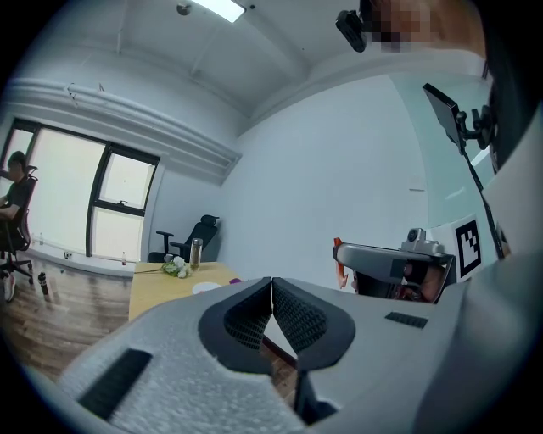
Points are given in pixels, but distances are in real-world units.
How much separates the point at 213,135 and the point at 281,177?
1.536m

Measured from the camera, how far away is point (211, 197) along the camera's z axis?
2.018 meters

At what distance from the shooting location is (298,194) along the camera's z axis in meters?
1.009

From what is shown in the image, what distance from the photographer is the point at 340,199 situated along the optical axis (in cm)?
77.3

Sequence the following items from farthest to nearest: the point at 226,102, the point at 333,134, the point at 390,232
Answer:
the point at 226,102 > the point at 333,134 > the point at 390,232

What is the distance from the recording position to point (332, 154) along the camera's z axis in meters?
0.854

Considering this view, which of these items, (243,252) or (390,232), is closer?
(390,232)

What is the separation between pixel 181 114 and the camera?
4.453 feet

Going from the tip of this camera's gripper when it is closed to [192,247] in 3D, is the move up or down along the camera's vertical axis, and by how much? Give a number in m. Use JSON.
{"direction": "down", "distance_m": 0.143}

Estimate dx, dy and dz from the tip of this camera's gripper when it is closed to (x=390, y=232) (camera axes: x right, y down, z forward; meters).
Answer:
(0.632, 0.039, 0.434)

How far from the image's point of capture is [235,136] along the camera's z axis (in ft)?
6.760

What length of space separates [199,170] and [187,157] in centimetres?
28.2

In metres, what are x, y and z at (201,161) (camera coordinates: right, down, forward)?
(-1.137, -0.874, 1.824)

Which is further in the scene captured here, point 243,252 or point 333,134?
point 243,252

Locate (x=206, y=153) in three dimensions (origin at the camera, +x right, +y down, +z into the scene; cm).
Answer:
(-106.7, -100.9, 183.8)

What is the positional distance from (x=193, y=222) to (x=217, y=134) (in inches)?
59.01

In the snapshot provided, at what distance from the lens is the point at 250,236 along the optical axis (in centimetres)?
130.5

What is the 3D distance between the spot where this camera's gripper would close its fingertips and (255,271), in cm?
117.8

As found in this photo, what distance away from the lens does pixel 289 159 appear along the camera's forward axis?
1.132 meters

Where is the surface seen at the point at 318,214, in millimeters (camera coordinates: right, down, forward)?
(323, -5, 862)

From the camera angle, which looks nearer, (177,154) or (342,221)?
(342,221)

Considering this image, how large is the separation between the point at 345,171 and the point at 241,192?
47.06 inches

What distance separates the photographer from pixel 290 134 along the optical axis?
118.6cm

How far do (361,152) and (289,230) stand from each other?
774mm

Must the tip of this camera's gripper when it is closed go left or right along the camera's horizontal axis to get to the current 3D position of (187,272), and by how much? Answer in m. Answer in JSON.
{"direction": "left", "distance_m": 0.506}

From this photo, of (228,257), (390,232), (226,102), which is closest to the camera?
(390,232)

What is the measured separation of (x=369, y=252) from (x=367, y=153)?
2.929ft
